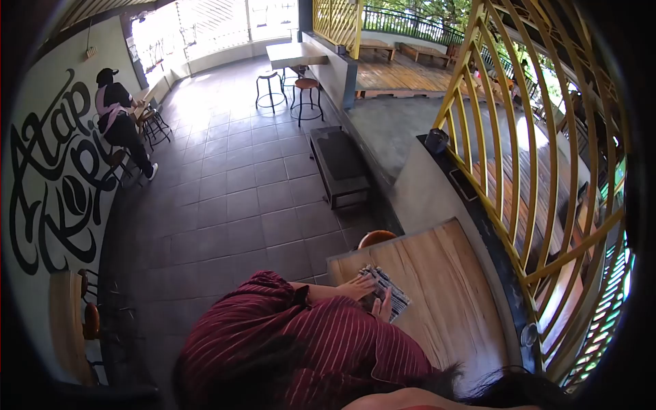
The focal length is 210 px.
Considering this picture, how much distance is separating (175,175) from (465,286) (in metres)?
2.702

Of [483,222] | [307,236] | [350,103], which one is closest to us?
[483,222]

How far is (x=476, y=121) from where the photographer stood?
69.0 cm

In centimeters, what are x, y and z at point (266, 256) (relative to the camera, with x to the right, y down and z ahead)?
(-39.8, 41.0, 148.8)

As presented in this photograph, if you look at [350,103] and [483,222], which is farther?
[350,103]

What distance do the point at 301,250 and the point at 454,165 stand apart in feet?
3.841

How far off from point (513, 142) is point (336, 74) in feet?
5.745

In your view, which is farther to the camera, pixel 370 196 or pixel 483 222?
pixel 370 196

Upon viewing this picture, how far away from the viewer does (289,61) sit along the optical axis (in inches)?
74.28

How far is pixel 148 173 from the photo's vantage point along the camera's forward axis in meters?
1.926

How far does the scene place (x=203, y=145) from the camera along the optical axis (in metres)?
2.270

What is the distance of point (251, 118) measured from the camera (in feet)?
8.499

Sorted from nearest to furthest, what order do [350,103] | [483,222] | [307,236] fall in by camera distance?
1. [483,222]
2. [307,236]
3. [350,103]

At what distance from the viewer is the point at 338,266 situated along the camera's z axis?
69.6 centimetres

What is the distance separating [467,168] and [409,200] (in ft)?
1.433

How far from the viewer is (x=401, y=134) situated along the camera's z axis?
1.748 metres

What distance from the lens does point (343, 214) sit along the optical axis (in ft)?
5.730

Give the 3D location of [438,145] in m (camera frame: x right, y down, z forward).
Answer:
(0.574, -0.268, 0.878)

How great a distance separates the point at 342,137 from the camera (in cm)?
192.5

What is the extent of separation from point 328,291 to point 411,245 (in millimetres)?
396

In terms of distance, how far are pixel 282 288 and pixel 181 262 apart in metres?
1.543

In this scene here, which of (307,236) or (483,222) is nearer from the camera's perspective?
(483,222)

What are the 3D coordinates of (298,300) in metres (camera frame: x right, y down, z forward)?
(-0.035, 0.158, 0.307)
